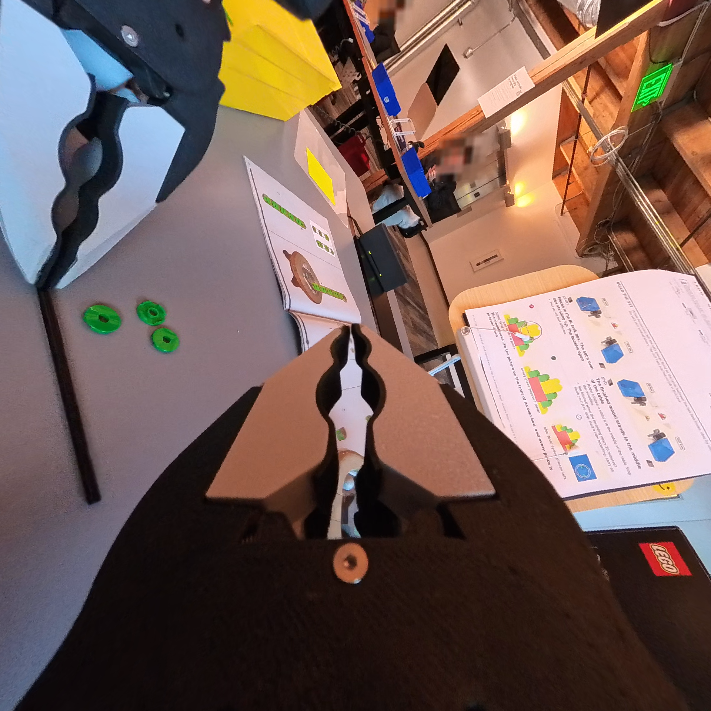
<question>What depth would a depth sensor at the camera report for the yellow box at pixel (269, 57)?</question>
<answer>29.3 cm</answer>
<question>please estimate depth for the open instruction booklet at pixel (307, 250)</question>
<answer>40.5 cm</answer>
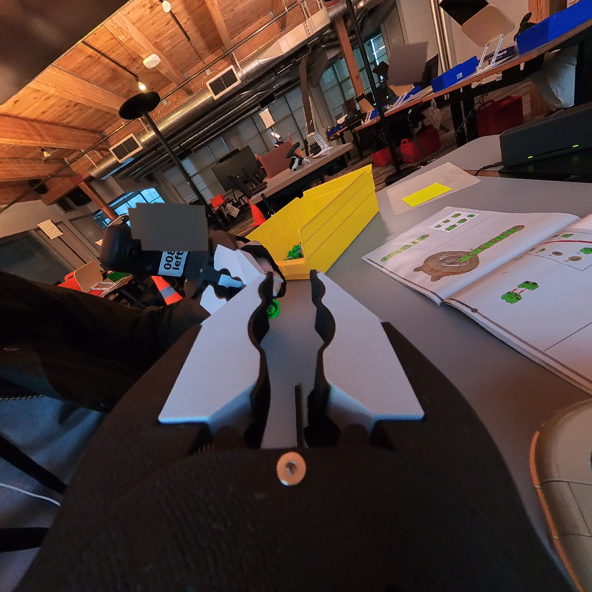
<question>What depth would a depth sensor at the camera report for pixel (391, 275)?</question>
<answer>35.4 cm</answer>
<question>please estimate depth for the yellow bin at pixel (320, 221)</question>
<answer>43.3 cm</answer>
